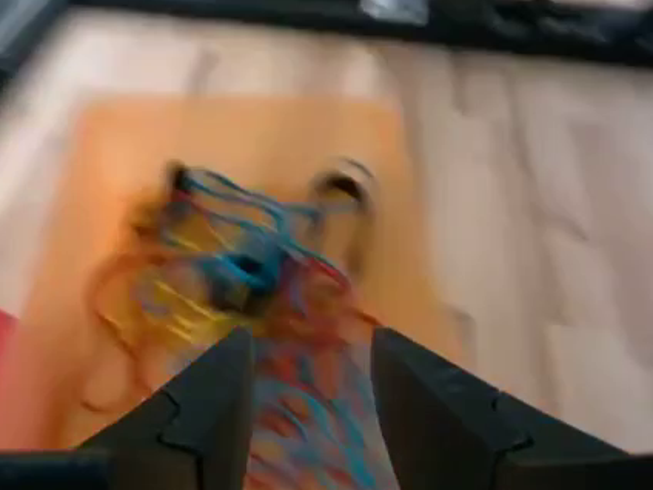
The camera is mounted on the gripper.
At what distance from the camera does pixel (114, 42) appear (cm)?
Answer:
Approx. 43.4 cm
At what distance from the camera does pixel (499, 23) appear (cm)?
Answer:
Approx. 46.8 cm
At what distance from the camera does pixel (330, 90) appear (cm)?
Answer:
Approx. 42.1 cm
